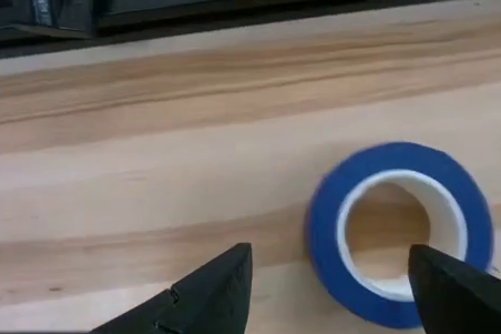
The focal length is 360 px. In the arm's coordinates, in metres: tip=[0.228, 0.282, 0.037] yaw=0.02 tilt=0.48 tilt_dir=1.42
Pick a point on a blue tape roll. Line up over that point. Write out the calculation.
Blue tape roll: pixel (405, 164)
Where the gripper would land: (326, 264)
Offset right in the image ~ 0.027 m
Offset up in the image ~ 0.033 m
Image right, in the arm's axes = (cos(yaw), sin(yaw)) = (cos(0.02), sin(0.02)) = (1.000, 0.020)
Image up, in the arm's axes = (-sin(yaw), cos(yaw)) = (-0.020, 1.000)
Move = offset right * image right + offset up * image up = 0.027 * (1.000, 0.020) + 0.033 * (-0.020, 1.000) = (0.026, 0.034) m
Goal = tip + move = (0.228, 0.282) + (0.026, 0.034) = (0.254, 0.316) m
Length of the move = sqrt(0.026**2 + 0.034**2) = 0.043 m
Lined up already (within 0.02 m)? 0.043 >= 0.02, so no
